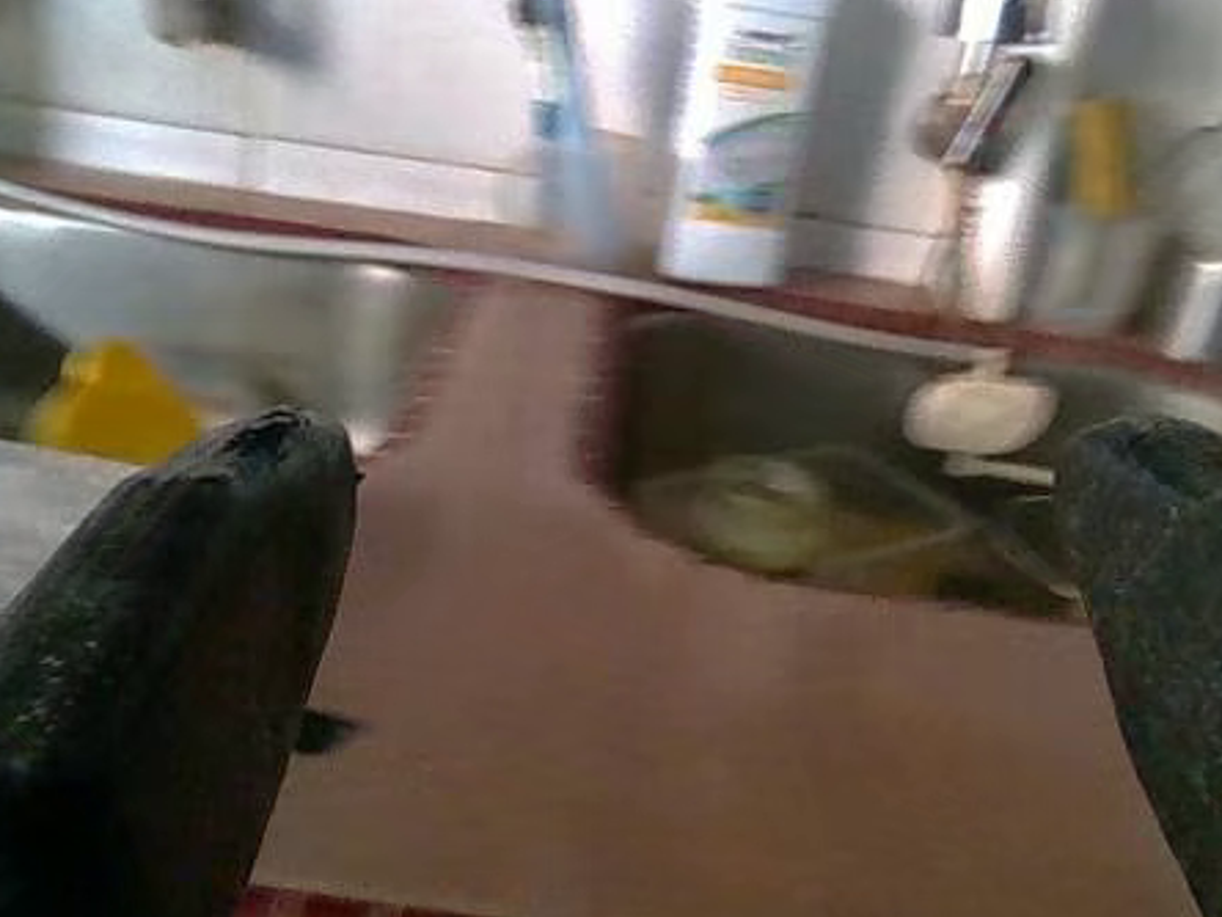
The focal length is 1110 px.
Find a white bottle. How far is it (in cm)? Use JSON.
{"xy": [744, 97], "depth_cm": 61.9}
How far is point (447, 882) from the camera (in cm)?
23.2
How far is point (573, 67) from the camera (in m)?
0.59
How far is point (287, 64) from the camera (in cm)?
69.7
